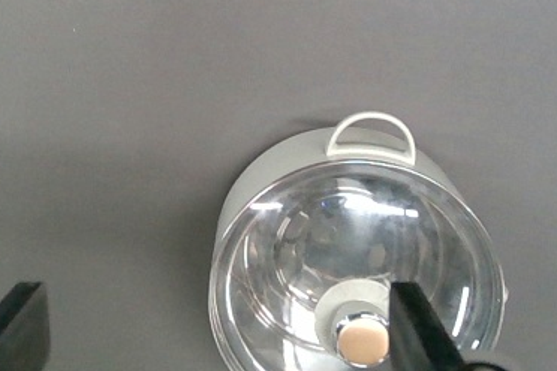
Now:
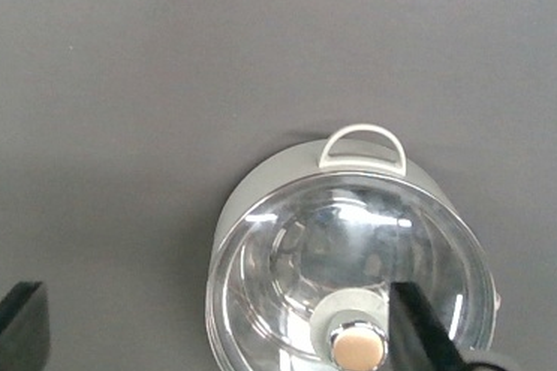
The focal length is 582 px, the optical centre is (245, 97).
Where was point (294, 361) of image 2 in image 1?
[297, 351]
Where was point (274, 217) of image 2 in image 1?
[279, 206]
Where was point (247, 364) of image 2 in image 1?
[250, 353]
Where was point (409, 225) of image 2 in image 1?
[416, 215]
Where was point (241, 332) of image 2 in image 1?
[244, 322]
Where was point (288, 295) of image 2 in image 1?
[291, 284]
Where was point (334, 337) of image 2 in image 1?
[340, 328]
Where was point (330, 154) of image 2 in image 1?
[337, 143]
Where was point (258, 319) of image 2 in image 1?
[261, 308]
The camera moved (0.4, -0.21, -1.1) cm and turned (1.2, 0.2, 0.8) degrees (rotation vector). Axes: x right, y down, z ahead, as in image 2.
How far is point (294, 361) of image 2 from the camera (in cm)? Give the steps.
In image 1: (297, 351)
Lens distortion: small
With the camera's turn undone = (297, 351) rotated by (-1.2, -0.2, -0.8) degrees = (299, 365)
Shift in x = 299 − 294 = 5 px, too small to triangulate
Depth ≈ 51.6 cm
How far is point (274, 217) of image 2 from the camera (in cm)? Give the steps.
In image 1: (279, 206)
Lens distortion: small
With the camera's turn undone = (279, 206) rotated by (-1.2, -0.2, -0.8) degrees = (279, 218)
Shift in x = 279 − 274 = 5 px, too small to triangulate
Depth ≈ 55.0 cm
